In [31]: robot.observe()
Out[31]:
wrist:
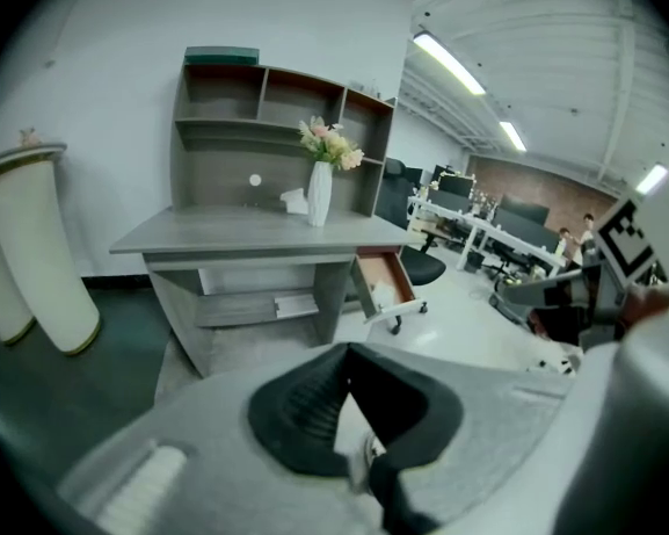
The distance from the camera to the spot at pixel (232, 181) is 65 cm.
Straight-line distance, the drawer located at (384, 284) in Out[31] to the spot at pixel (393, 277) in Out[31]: 9 cm.
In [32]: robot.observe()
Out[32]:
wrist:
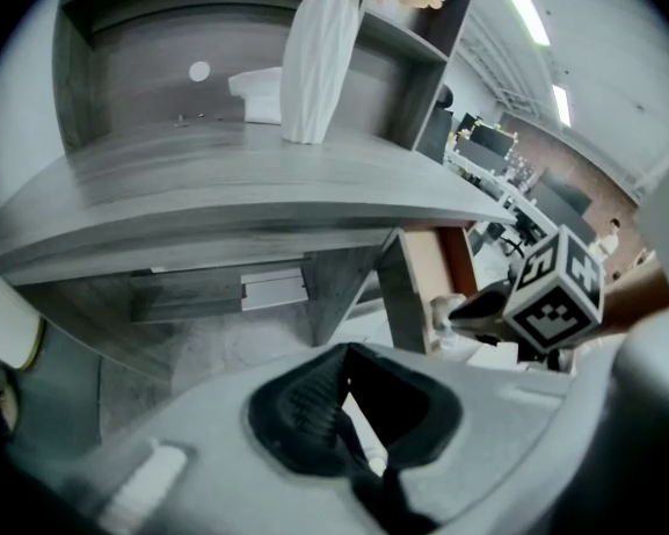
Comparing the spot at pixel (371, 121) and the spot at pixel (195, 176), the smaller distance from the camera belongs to the spot at pixel (195, 176).
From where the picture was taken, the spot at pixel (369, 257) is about 27 cm away.
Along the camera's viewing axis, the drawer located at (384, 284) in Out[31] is 61 cm out.
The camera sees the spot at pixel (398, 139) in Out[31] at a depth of 299 cm.
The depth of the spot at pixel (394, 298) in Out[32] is 25 cm.
